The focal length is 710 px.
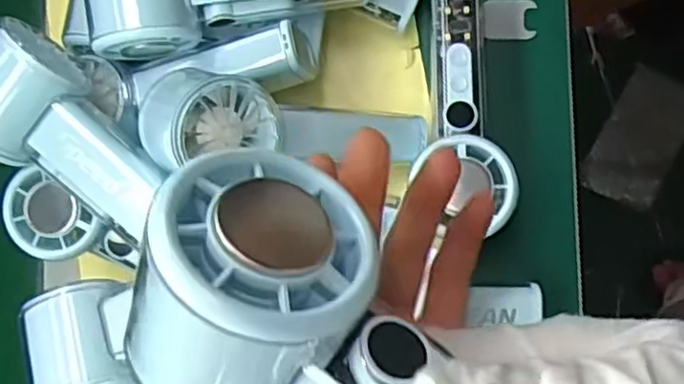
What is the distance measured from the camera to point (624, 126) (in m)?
1.10

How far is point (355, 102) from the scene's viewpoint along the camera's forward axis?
1.447 feet

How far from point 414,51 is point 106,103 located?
188 mm

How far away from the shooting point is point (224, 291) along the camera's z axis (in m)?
0.16

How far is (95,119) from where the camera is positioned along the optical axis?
37.8 centimetres

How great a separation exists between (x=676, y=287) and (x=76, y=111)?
0.95 m

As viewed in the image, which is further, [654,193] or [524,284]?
[654,193]

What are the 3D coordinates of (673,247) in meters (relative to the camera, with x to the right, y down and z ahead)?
(0.507, 0.085, 1.087)

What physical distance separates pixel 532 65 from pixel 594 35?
74.2cm

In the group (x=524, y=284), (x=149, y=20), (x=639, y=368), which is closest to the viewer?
(x=639, y=368)

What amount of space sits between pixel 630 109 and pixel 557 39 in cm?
73.1

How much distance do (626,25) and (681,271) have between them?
0.38 metres

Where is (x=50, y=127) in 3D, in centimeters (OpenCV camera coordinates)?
(-15.3, -3.4, 37.4)

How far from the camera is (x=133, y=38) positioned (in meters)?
0.38

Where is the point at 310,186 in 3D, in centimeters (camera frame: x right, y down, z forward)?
(-0.8, -0.1, 19.2)

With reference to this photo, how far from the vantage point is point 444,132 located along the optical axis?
40.0cm

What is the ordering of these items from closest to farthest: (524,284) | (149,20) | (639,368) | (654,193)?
(639,368) < (149,20) < (524,284) < (654,193)

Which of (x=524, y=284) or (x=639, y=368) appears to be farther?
(x=524, y=284)

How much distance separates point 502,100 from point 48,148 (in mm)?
264

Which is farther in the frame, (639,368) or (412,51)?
(412,51)

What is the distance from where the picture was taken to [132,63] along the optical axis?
1.331 ft

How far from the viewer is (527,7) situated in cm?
44.2

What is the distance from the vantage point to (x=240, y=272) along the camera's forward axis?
0.16 meters
